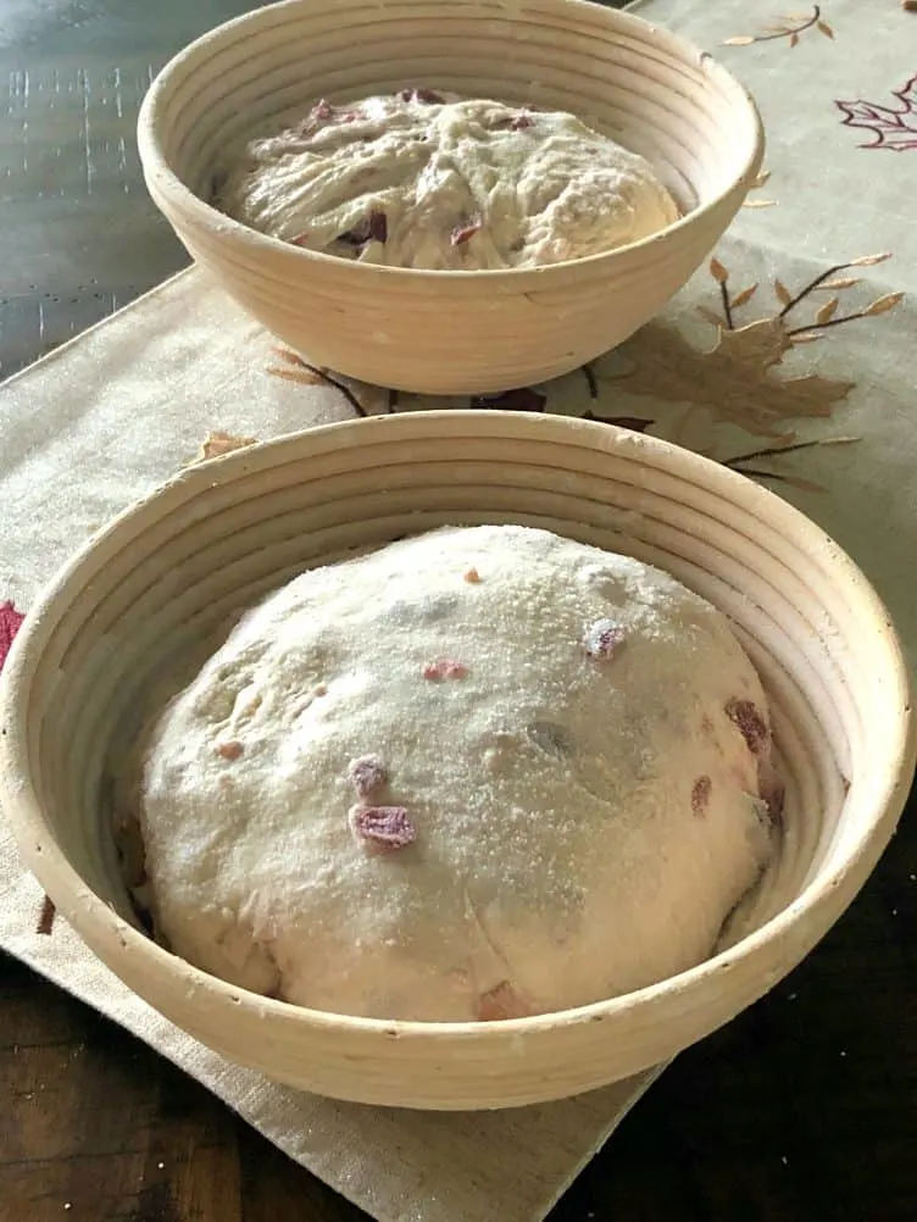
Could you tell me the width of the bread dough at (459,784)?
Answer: 165 millimetres
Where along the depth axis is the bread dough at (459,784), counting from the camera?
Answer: 476 millimetres
